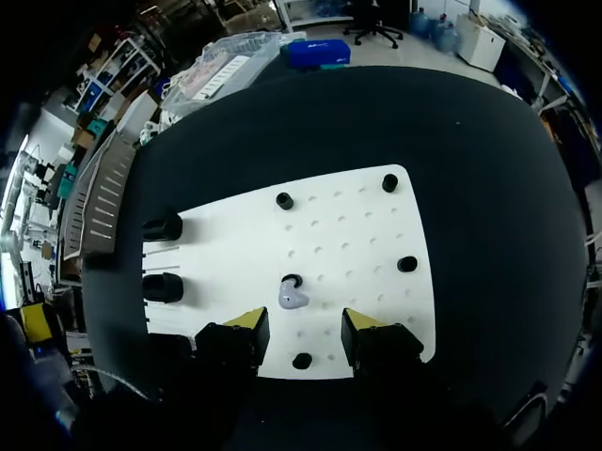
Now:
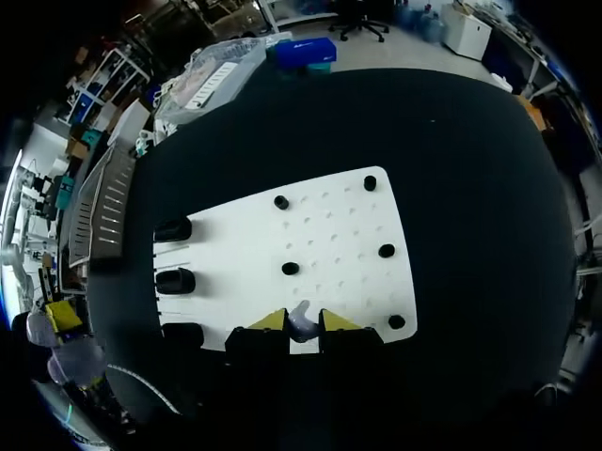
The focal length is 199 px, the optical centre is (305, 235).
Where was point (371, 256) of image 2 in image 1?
[388, 268]
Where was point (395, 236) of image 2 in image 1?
[417, 245]
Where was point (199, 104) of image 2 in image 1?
[207, 96]
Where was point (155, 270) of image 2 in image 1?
[144, 271]
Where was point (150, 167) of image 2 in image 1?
[149, 159]
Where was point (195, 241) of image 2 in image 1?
[185, 241]
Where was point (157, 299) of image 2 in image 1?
[145, 303]
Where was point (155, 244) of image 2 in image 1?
[145, 243]
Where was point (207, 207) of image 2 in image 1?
[202, 203]
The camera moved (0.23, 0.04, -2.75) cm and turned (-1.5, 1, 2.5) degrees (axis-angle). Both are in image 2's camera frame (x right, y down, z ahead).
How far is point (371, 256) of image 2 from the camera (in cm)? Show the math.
Same point in image 1: (388, 268)
Lens distortion: too large to triangulate
Depth by eye: about 15.6 cm
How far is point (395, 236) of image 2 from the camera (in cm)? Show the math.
Same point in image 1: (417, 245)
Lens distortion: too large to triangulate
Depth by eye: about 15.4 cm
